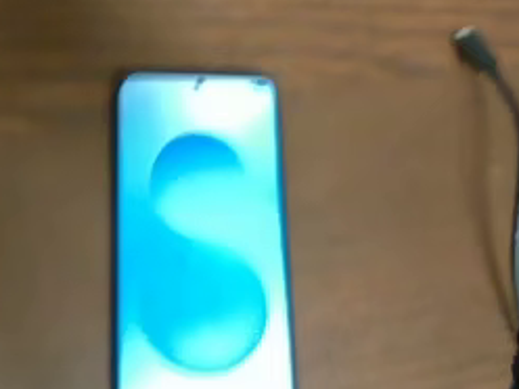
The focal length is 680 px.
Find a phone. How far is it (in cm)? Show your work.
Position in the image: (206, 371)
Edges: (116, 263), (288, 259)
Size in the image = sqrt((288 - 116)**2 + (263 - 259)**2) = 172 px
True size ~ 7.5 cm
Distance from the camera = focal length * true size / size in the image = 680 * 7.5 / 172 = 29.7 cm
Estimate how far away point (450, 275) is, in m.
0.320
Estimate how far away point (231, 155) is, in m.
0.307
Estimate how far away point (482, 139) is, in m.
0.344
